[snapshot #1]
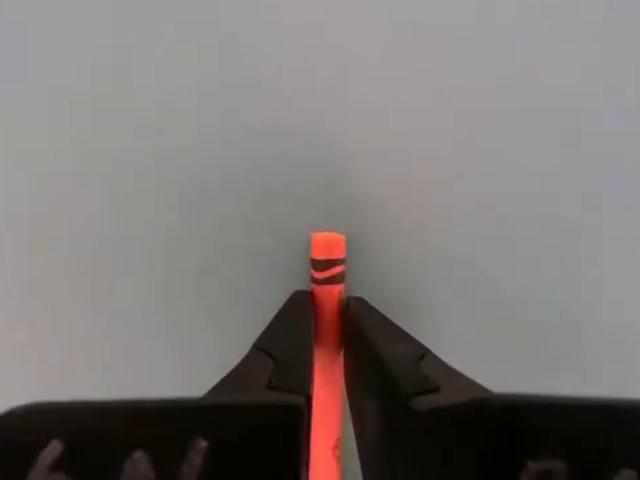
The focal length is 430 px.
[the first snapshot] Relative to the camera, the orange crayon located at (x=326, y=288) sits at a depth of 10 centimetres.
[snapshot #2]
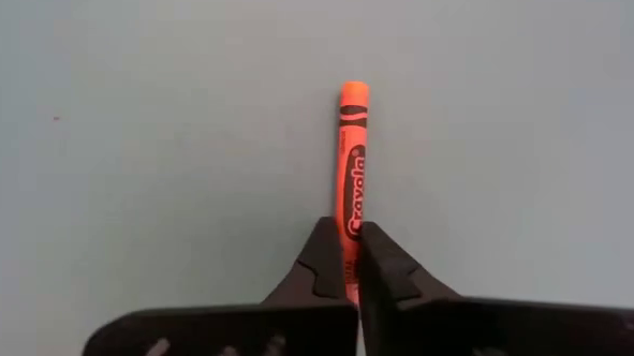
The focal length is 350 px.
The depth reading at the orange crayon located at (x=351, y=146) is 9 centimetres.
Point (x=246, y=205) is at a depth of 9 centimetres.
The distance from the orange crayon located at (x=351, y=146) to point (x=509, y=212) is 5 centimetres.
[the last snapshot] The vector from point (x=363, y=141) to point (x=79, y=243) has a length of 8 centimetres.
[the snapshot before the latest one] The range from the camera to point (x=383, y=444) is 8 centimetres.
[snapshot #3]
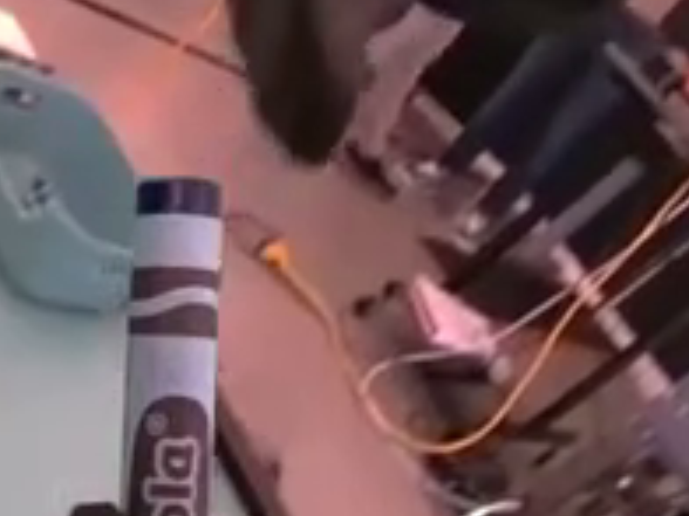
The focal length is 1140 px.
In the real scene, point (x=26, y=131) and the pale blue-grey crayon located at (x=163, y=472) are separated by 64 centimetres, point to point.
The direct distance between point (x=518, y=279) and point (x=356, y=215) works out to 54 centimetres.
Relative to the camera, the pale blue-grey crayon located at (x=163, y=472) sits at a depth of 10 centimetres.
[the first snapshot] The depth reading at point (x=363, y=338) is 9 centimetres.
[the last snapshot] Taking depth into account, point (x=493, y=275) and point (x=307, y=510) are 134 centimetres apart.
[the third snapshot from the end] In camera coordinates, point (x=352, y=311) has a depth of 10 centimetres.
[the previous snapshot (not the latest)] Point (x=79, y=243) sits 9 centimetres from the camera.
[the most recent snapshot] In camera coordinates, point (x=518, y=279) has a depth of 346 centimetres.
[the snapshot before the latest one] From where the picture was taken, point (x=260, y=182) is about 9 centimetres away.
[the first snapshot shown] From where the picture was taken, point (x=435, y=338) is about 11 centimetres away.
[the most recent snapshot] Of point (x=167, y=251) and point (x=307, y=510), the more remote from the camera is point (x=307, y=510).
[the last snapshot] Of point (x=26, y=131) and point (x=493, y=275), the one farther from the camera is point (x=493, y=275).
